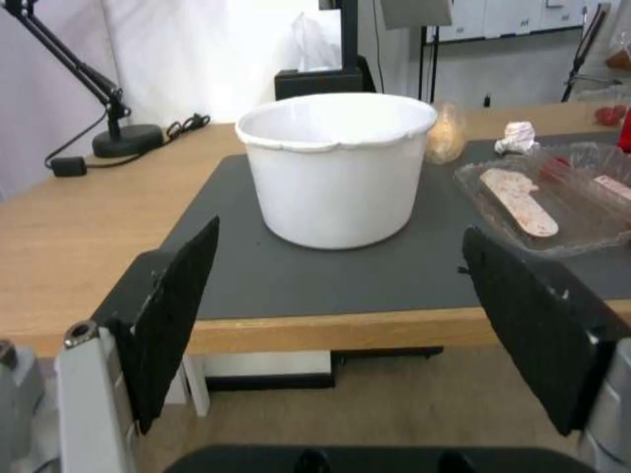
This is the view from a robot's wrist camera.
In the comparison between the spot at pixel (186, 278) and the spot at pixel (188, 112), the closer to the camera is the spot at pixel (186, 278).
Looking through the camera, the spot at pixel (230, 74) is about 33.5 inches away.
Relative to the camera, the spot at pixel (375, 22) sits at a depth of 109.4 inches.
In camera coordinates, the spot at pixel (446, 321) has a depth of 10.3 inches.
